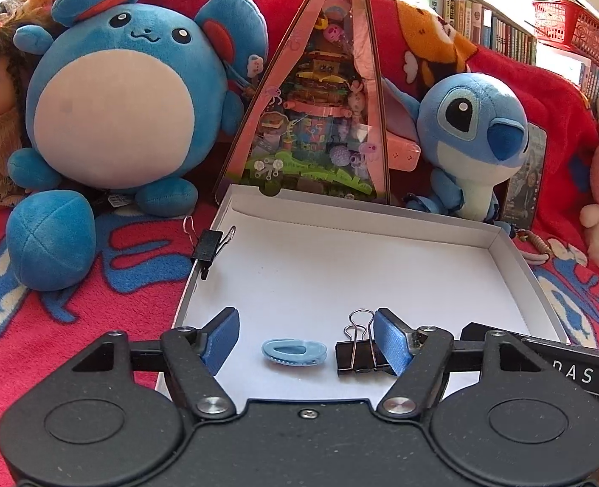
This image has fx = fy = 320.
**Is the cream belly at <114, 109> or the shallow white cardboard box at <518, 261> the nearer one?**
That would be the cream belly.

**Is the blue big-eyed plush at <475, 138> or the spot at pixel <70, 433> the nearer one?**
That would be the spot at pixel <70, 433>.

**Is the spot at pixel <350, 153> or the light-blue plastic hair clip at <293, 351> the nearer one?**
That would be the light-blue plastic hair clip at <293, 351>.

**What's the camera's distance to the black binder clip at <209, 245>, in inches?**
It's about 8 in away.

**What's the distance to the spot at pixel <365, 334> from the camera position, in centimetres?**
22 cm, roughly.

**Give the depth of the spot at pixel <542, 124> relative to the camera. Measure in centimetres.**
About 35 cm.

